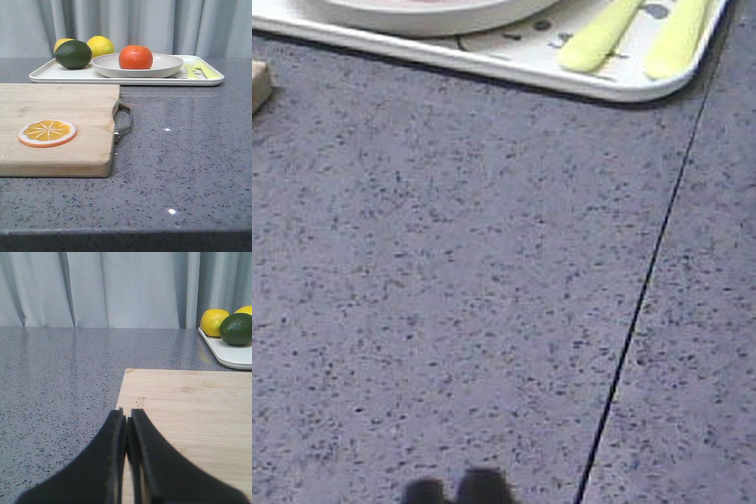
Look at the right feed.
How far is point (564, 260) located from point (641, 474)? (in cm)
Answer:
10.5
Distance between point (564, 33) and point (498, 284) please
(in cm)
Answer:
19.0
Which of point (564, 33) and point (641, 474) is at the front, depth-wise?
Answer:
point (641, 474)
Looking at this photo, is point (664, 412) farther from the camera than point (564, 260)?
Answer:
nope
